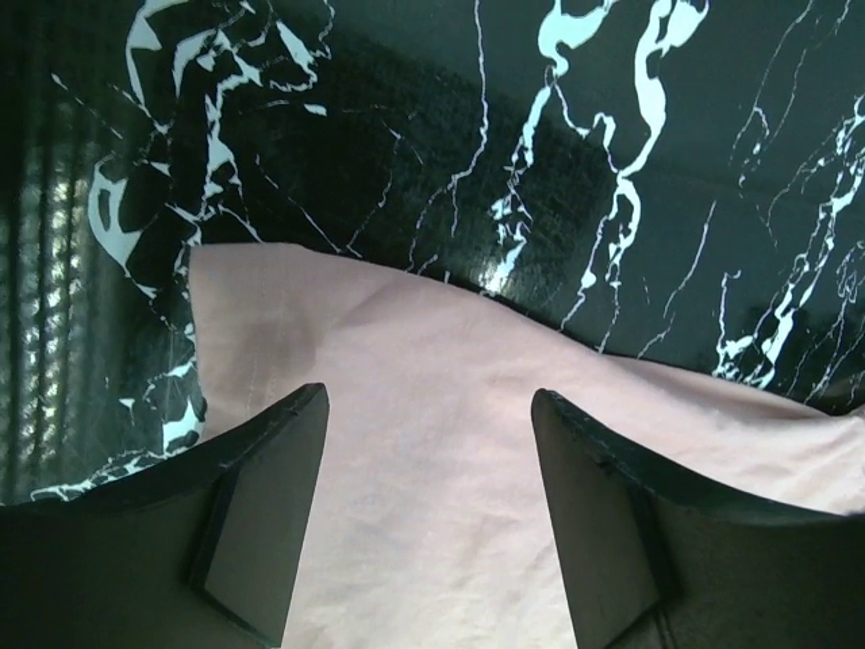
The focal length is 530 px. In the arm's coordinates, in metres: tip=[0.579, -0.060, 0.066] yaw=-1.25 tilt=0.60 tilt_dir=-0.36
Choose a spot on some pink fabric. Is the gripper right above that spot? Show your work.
Pink fabric: at (430, 550)
Going straight down, the gripper lands at: (384, 343)
Offset right in the image ≈ 0.023 m
Offset up in the image ≈ -0.113 m
Image right, in the arm's axes = (cos(yaw), sin(yaw)) = (cos(-1.25), sin(-1.25)) = (0.315, -0.949)
Image up, in the arm's axes = (-sin(yaw), cos(yaw)) = (0.949, 0.315)
Move = offset right · image right + offset up · image up = 0.023 · (0.315, -0.949) + (-0.113) · (0.949, 0.315) = (-0.100, -0.057) m
Goal = tip + move = (0.579, -0.060) + (-0.100, -0.057) = (0.479, -0.117) m
Distance to move = √((-0.100)² + (-0.057)²) = 0.115 m
Lined up (within 0.02 m)? 0.115 ≥ 0.02, so no
